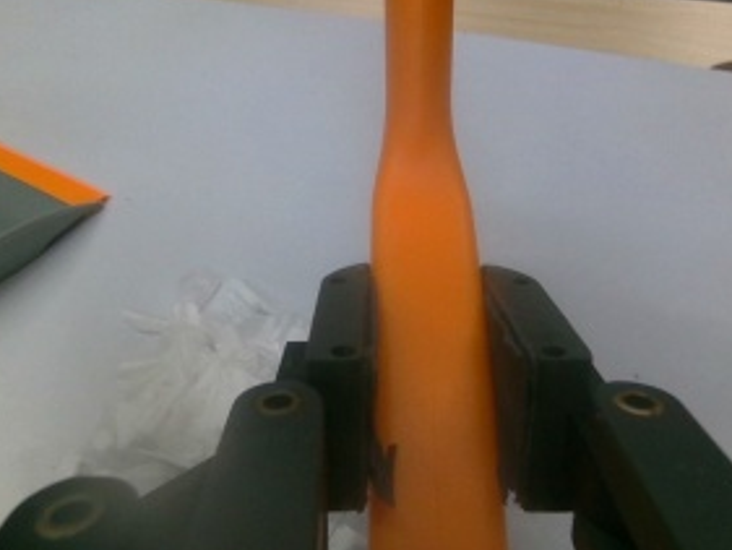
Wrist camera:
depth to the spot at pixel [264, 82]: 31.5 cm
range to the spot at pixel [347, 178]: 26.2 cm
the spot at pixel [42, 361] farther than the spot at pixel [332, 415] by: 14.6 cm
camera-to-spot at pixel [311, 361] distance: 7.7 cm
